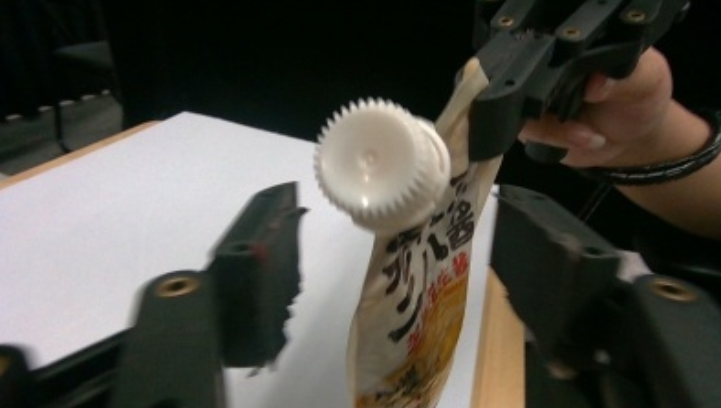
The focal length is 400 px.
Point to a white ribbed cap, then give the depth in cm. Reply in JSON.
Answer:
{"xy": [381, 161], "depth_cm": 10.1}

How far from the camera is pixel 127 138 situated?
55.1 cm

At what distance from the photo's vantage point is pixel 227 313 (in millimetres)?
76

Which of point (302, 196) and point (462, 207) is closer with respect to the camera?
point (462, 207)

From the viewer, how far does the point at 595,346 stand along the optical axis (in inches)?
3.00

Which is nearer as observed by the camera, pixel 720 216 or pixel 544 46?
pixel 544 46

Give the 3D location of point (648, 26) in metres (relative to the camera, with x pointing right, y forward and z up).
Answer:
(0.099, 0.135, 0.061)

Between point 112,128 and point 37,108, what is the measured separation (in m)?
0.41

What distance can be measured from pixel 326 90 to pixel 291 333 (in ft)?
3.48

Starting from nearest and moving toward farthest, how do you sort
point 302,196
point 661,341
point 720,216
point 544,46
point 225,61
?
1. point 661,341
2. point 544,46
3. point 720,216
4. point 302,196
5. point 225,61

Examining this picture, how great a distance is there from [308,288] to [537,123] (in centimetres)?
22.5

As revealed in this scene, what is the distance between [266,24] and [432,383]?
1287mm

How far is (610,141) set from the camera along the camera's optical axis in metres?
0.23

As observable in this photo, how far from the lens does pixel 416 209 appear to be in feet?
0.33

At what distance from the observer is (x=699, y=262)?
340 millimetres

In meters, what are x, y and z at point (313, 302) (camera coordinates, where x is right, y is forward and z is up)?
(-0.038, 0.329, -0.082)

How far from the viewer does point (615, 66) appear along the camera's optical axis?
0.477 feet

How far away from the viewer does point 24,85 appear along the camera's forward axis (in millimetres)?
1939
